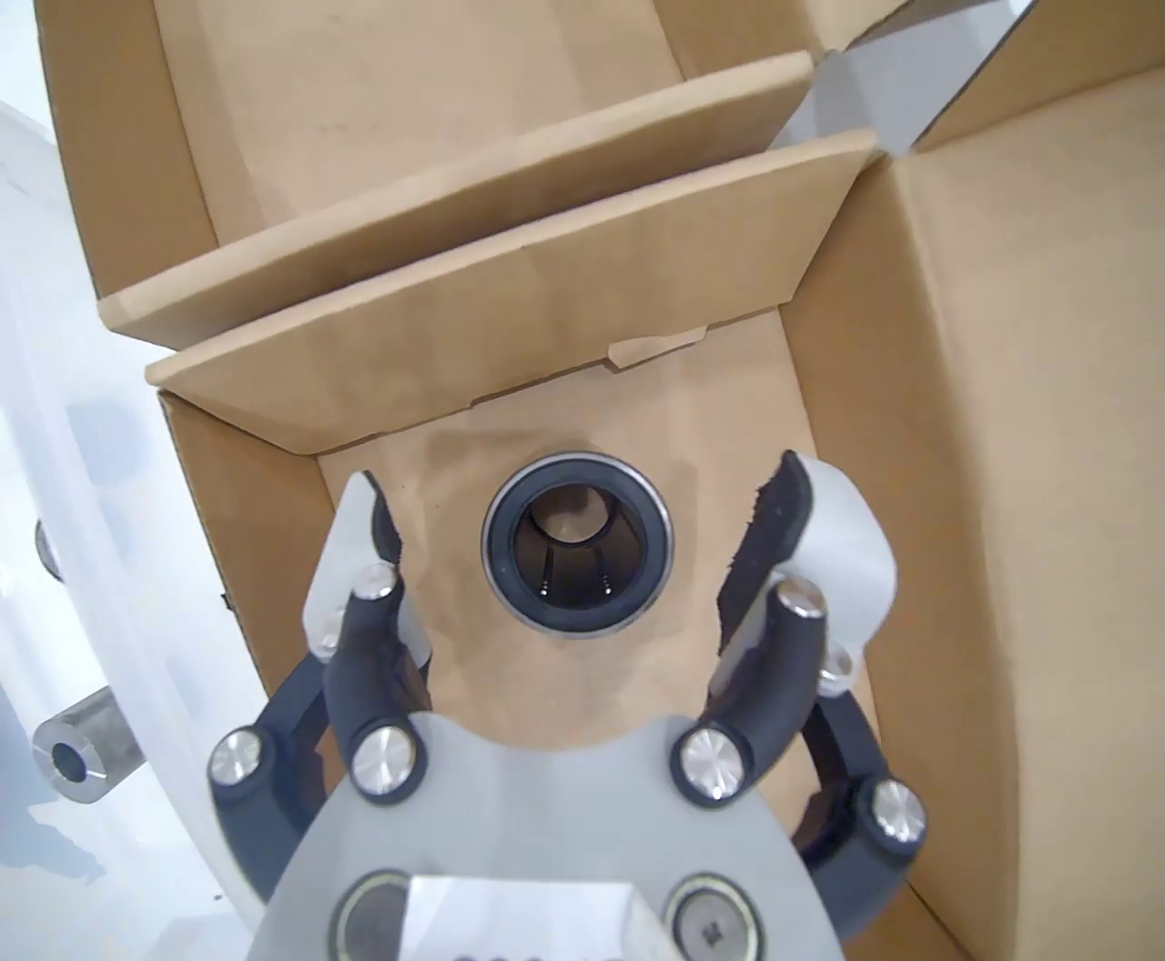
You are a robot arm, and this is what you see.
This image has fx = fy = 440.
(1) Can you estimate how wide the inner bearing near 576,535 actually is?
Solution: Approx. 4.9 centimetres.
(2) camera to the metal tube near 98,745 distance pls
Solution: Approx. 15.4 centimetres.
